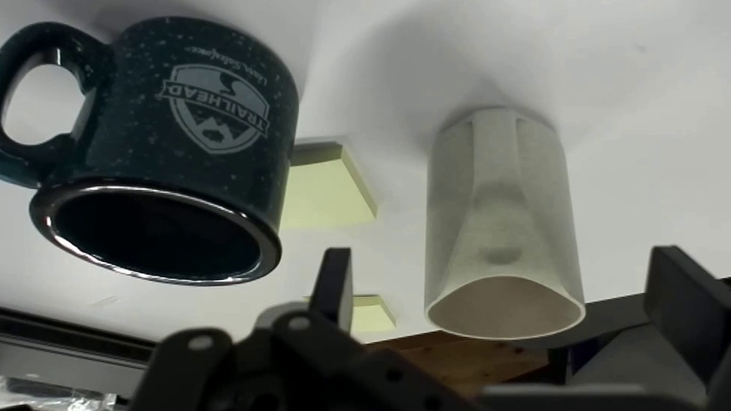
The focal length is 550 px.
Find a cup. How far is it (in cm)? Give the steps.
Location: (504, 289)
Endpoints: (505, 109), (505, 339)
Apparent size = 339 - 109 = 230 px
True size ~ 12.9 cm
Depth = focal length * true size / apparent size = 550 * 12.9 / 230 = 30.8 cm
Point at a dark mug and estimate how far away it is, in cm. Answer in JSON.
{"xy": [159, 180], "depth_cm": 20.3}
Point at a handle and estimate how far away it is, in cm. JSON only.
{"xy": [46, 42], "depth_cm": 23.1}
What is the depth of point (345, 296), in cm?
13.1
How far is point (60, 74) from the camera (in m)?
0.277
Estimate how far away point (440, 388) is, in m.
0.088
